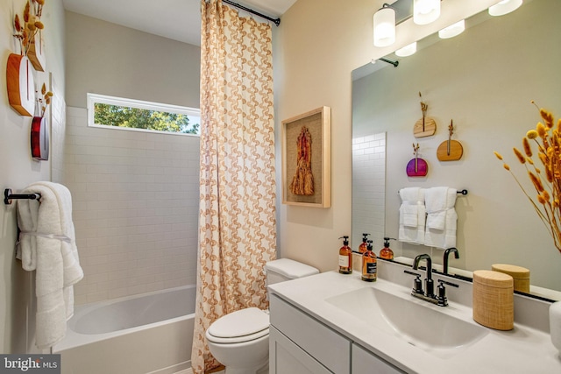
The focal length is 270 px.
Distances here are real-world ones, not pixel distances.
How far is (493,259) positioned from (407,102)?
2.60 ft

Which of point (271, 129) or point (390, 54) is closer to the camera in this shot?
point (390, 54)

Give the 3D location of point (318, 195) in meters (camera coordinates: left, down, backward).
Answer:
(-0.26, 0.06, -1.83)

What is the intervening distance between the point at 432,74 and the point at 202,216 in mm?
1614

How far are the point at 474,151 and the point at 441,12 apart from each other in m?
0.64

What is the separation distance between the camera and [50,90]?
4.98ft

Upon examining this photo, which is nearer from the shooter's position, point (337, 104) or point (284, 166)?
point (337, 104)

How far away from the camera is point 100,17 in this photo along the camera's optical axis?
2.37 m

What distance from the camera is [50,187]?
1.01 m

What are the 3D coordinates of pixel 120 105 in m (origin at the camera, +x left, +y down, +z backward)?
(1.55, -0.79, -2.58)

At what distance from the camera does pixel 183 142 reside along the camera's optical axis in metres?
2.86

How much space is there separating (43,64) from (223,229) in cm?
134

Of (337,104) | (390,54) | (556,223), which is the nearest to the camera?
(556,223)

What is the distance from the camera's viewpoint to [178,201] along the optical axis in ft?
9.24

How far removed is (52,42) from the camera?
160cm

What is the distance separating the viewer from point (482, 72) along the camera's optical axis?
107 centimetres

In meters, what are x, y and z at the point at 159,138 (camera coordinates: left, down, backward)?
(1.24, -0.49, -2.73)

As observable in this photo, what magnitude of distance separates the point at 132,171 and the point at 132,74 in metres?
0.92

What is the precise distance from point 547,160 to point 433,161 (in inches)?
16.6

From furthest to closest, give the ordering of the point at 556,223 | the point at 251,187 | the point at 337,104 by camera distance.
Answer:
the point at 251,187 > the point at 337,104 > the point at 556,223

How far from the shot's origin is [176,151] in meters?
2.82

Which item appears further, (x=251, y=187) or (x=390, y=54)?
(x=251, y=187)

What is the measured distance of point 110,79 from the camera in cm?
246
